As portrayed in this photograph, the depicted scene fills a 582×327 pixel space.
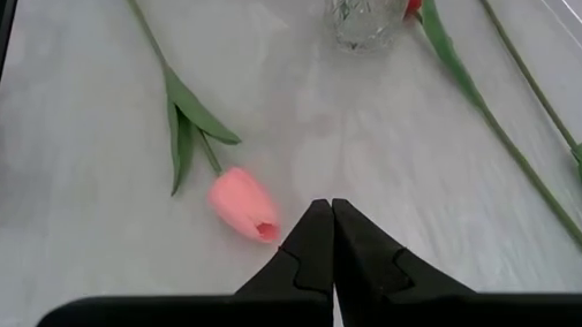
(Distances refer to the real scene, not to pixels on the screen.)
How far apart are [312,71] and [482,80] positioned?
13.5 centimetres

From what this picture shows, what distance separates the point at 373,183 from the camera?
0.818 feet

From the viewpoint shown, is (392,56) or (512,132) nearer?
(512,132)

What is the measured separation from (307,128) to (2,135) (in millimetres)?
221

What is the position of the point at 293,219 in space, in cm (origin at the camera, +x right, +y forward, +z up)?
(0.2, 23.8, -3.5)

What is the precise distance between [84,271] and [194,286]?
0.221 feet

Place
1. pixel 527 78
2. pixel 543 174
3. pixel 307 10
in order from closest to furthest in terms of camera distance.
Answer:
pixel 543 174 → pixel 527 78 → pixel 307 10

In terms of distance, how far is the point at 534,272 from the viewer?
8.65 inches

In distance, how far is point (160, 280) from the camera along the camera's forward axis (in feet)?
0.73

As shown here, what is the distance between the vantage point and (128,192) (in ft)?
0.81

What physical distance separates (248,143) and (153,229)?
8.4cm

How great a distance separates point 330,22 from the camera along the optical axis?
303mm

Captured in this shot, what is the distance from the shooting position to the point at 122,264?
0.23m

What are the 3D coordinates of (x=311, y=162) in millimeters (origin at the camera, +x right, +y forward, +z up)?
(14, 258, 0)

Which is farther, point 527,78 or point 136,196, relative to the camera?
point 527,78

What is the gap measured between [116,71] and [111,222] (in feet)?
0.42

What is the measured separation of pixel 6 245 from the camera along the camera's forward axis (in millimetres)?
231

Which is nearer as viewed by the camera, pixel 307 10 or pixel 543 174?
pixel 543 174

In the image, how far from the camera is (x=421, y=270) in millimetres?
66

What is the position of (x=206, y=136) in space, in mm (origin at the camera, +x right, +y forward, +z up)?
(-60, 268, 19)

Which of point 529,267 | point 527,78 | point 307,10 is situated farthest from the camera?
point 307,10

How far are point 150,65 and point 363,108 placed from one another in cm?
17.5

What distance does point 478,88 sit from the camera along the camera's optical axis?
0.29m
